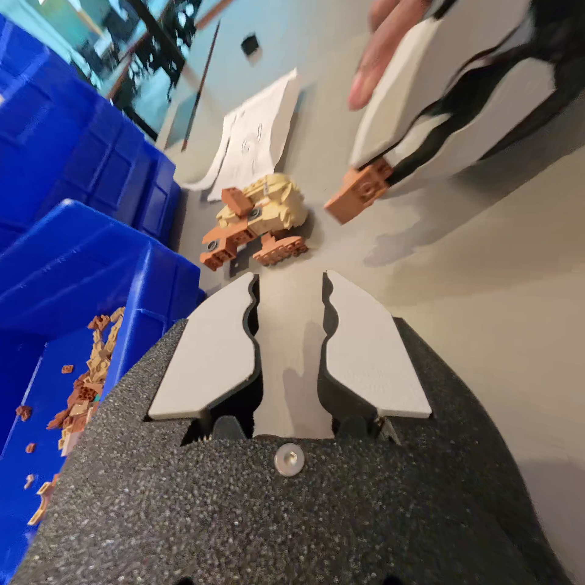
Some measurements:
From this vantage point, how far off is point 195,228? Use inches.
Its depth is about 12.8 inches.
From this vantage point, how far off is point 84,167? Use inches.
Its depth is about 9.8 inches.
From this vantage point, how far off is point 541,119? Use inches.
Its depth is about 5.1 inches.
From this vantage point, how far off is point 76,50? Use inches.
Its depth is about 165.5 inches.
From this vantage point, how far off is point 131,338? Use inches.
Its depth is about 6.4 inches.
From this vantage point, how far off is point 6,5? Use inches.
Its depth is about 171.9 inches.
